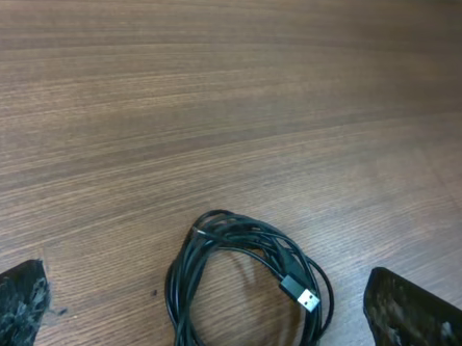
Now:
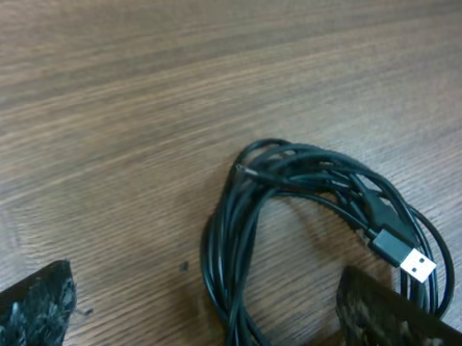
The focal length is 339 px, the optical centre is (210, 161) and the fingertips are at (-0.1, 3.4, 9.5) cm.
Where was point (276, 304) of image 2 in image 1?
[214, 324]
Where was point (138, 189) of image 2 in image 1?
[128, 239]
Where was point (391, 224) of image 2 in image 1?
[295, 272]
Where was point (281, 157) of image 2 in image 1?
[225, 222]
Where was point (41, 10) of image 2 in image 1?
[73, 116]
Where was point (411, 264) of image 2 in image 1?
[304, 299]
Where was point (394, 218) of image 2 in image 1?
[298, 268]
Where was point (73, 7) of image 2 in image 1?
[95, 114]
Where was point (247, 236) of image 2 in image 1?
[196, 274]
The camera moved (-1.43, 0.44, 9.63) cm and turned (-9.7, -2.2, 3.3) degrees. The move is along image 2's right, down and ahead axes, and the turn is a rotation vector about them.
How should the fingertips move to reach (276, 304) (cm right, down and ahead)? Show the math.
In image 1: (214, 324)
Lens distortion: small
Without the rotation = (214, 324) rotated by (9.7, 2.2, -3.3) degrees = (234, 257)
Disparity in y = 257 - 304 = -47 px
Pixels from centre = 257 - 161 = 96 px
Depth = (focal length * move down - pixels from centre * move ahead) / disparity = (339 * 0.44 - 96 * 9.63) / (-47) = (149.16 - 924.48) / (-47) = -775.32 / (-47) = 16.5 cm
Right of the camera = (x - centre x) * depth / focal length = (276 - 210) * 16.5 / 339 = 3.2 cm
Down from the camera = (y - centre y) * depth / focal length = (304 - 161) * 16.5 / 339 = 7.0 cm
Offset = (right, down, depth) - fingertips = (3.2, 7.0, 16.5) - (-0.1, 3.4, 9.5) = (3.3, 3.6, 7.0) cm
Is that point where the fingertips would close? no
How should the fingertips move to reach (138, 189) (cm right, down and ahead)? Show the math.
In image 1: (128, 239)
Lens distortion: small
Without the rotation = (128, 239) rotated by (9.7, 2.2, -3.3) degrees = (146, 184)
Disparity in x = 146 - 138 = 8 px, too small to triangulate
Depth: about 17.2 cm
Right of the camera = (x - centre x) * depth / focal length = (138 - 210) * 17.2 / 339 = -3.7 cm
Down from the camera = (y - centre y) * depth / focal length = (189 - 161) * 17.2 / 339 = 1.4 cm
Offset = (right, down, depth) - fingertips = (-3.7, 1.4, 17.2) - (-0.1, 3.4, 9.5) = (-3.6, -2.0, 7.7) cm
Is that point where the fingertips would close? no
